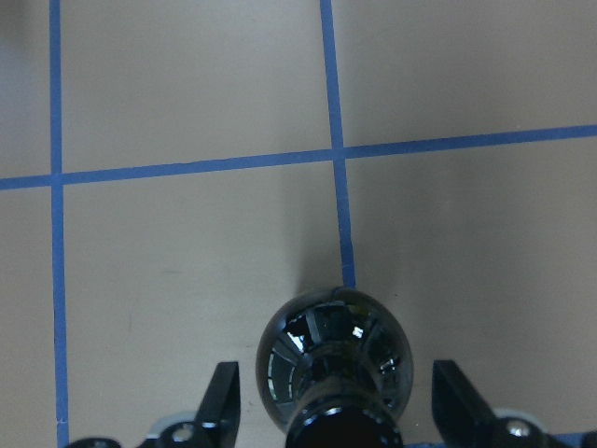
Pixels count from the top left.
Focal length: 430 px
Looking at this photo, what's the depth of the spot at pixel (x=41, y=430)? Use a full sentence. The z-distance from the camera to the spot at pixel (x=41, y=430) is 34.9 cm.
Compute the depth of the spot at pixel (x=266, y=205) in camera coordinates. Use a full sentence. The distance between the lens and the spot at pixel (x=266, y=205) is 35.8 cm.
Is the spot at pixel (x=107, y=374) at less than 75 cm from the camera? Yes.
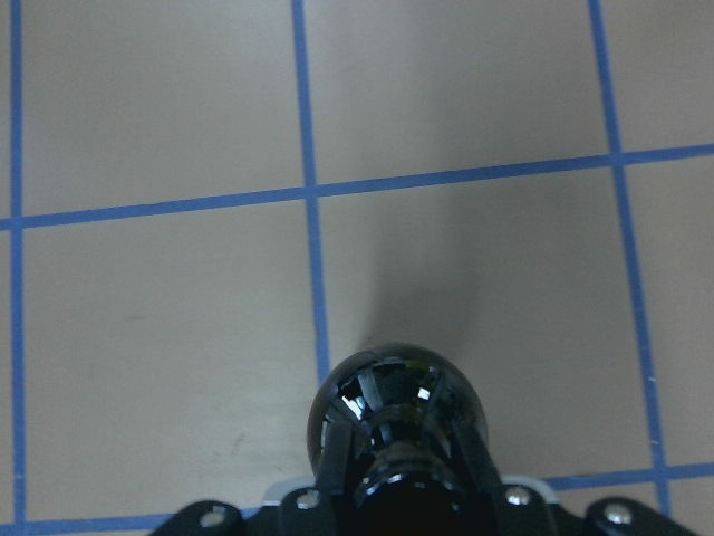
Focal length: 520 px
Looking at this photo, what's the depth of the spot at pixel (x=231, y=34)? Use a full sentence. The z-distance from the camera to the spot at pixel (x=231, y=34) is 42.9 cm.
Compute the depth of the spot at pixel (x=504, y=499) in camera coordinates. Use a full sentence. The distance between the lens and the spot at pixel (x=504, y=499) is 11.3 cm.
Is the spot at pixel (x=31, y=503) at less than 25 cm from the camera? No.
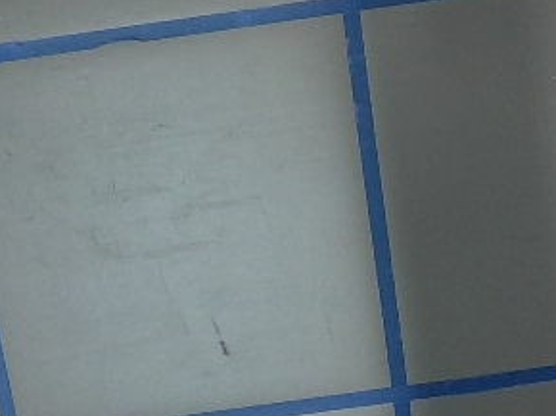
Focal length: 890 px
Looking at this photo, what's the depth of the spot at pixel (x=290, y=271)? Use a full sentence. The z-distance from the camera to the spot at pixel (x=290, y=271) is 53.6 cm.
Compute the depth of the spot at pixel (x=401, y=336) in camera coordinates. Use a full sentence. The distance between the lens and the spot at pixel (x=401, y=336) is 54.3 cm.
Is the spot at pixel (x=192, y=68) at less than 27 cm from the camera? No.
